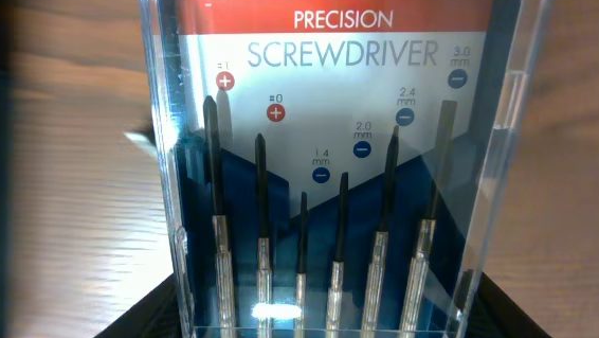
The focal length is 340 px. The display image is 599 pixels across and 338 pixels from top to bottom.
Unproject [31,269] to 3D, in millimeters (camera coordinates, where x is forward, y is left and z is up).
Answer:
(206, 170, -64)

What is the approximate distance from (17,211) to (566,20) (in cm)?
33.8

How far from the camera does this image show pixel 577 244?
0.210 meters

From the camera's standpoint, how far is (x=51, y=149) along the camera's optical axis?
0.198m

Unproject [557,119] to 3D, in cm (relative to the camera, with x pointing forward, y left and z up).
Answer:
(20.2, -14.6, 2.8)

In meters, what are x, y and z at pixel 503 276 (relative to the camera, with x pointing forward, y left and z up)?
(0.212, -0.123, -0.065)

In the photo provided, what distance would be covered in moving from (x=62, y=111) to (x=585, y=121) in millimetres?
302

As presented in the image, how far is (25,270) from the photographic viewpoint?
206mm

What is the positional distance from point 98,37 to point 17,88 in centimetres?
5.8

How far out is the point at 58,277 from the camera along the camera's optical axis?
0.207 meters

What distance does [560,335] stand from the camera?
21.7 centimetres

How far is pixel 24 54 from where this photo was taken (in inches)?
7.52

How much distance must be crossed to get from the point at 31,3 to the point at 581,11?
30.7 cm

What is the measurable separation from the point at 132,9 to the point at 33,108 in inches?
3.31

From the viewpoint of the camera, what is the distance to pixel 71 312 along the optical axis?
21.0 cm

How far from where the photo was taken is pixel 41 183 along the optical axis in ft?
0.656

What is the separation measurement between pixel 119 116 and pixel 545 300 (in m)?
0.279

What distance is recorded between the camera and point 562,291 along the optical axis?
0.214 meters
